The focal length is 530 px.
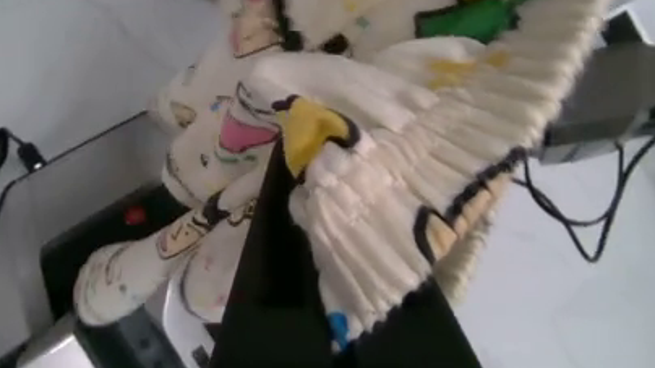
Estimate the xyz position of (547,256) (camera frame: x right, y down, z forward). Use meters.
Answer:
(0.553, 0.184, 1.415)

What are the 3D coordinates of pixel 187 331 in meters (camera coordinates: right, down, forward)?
(-0.128, 0.135, 0.476)

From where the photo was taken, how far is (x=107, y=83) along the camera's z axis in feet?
3.122

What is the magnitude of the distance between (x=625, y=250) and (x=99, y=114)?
1407mm

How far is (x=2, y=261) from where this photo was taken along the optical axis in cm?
61.7

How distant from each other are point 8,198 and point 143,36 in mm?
484

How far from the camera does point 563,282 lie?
144.1 centimetres

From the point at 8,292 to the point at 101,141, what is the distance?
222 millimetres

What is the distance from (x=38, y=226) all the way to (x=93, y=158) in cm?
11.2

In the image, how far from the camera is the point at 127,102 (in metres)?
0.962

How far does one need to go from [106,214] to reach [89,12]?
493 mm

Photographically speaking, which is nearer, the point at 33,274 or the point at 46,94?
the point at 33,274

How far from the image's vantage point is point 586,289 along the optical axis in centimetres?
148.5

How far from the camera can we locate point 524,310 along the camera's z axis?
53.96 inches

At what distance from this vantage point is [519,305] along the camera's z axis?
4.482 ft

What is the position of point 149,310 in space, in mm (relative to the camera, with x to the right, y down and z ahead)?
(-160, 115, 467)

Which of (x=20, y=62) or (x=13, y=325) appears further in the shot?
(x=20, y=62)

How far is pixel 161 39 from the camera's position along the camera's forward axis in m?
1.014

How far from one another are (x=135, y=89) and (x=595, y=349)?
1326 millimetres

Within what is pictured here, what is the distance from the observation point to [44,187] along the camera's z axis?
2.131ft
